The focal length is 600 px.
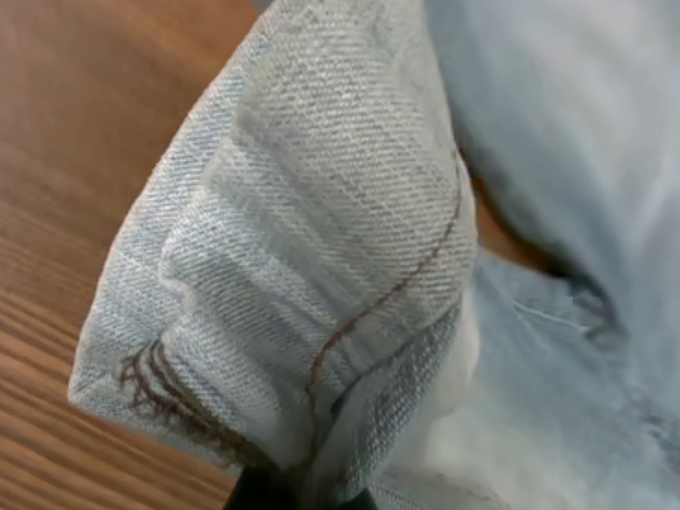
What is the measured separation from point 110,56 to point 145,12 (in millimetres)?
25

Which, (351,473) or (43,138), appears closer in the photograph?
(351,473)

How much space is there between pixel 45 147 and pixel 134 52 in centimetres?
5.6

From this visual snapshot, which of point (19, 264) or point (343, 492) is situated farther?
point (19, 264)

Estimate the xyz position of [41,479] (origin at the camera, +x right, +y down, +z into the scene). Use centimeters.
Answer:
(-12.9, 9.7, 24.7)

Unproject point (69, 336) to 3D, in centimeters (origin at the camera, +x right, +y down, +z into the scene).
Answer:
(-11.6, 3.5, 25.0)

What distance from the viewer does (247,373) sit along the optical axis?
9.0 centimetres

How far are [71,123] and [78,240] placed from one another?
0.162 feet

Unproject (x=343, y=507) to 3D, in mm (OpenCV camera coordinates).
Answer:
(0, 32, 74)

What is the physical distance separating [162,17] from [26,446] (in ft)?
0.637

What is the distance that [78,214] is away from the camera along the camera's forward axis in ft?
0.823

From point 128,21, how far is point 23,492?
0.679 feet

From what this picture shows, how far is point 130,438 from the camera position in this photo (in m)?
0.262

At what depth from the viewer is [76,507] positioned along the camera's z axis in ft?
0.832

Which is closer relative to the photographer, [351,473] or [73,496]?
[351,473]

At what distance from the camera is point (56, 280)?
248 millimetres

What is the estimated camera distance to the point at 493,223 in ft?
1.120

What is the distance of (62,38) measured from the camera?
0.809 ft

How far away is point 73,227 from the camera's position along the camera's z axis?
0.250 metres

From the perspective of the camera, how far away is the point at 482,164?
330mm
